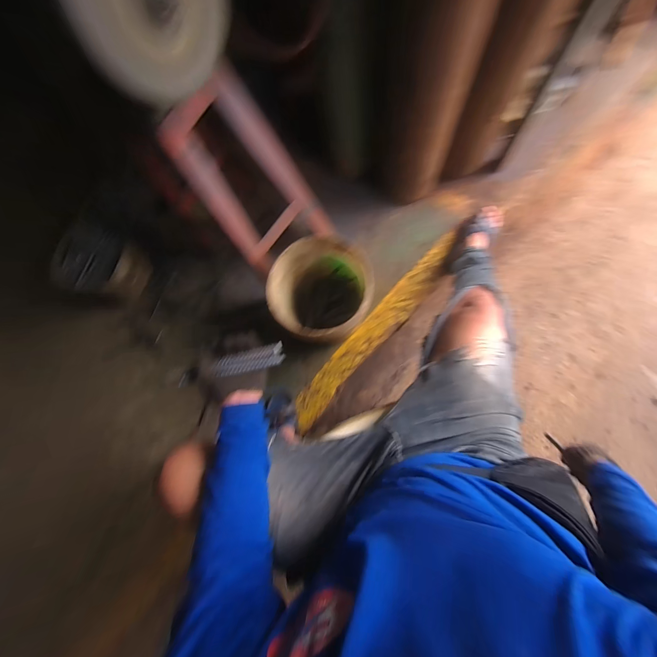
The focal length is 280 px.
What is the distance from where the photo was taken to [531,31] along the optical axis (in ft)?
2.332

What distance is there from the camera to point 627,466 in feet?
3.560

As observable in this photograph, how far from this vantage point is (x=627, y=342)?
121.8 centimetres

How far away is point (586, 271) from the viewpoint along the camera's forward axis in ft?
4.533

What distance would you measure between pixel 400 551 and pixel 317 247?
744 mm

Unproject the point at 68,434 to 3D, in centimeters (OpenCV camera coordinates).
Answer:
(-87.7, 35.7, 96.0)

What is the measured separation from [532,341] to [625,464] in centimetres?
55.3

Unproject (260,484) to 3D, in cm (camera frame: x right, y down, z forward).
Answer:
(-10.6, 24.6, 44.8)

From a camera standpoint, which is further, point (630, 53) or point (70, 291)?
point (630, 53)

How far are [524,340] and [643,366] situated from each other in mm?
542

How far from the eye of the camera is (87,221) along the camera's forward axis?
95.6 centimetres

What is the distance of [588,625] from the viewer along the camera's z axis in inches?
6.88

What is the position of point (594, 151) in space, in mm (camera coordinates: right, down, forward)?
(1288, -854, 1377)

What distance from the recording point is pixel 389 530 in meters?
0.322

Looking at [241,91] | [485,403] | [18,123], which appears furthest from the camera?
[18,123]

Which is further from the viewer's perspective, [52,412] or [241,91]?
[52,412]

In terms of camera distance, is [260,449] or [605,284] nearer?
[260,449]

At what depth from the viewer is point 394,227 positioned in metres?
1.110

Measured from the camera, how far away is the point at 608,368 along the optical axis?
46.17 inches

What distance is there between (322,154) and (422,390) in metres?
1.024

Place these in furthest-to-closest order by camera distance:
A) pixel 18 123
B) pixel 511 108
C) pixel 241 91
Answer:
pixel 511 108, pixel 18 123, pixel 241 91

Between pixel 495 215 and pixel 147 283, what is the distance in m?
1.409

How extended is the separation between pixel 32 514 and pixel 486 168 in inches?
77.75
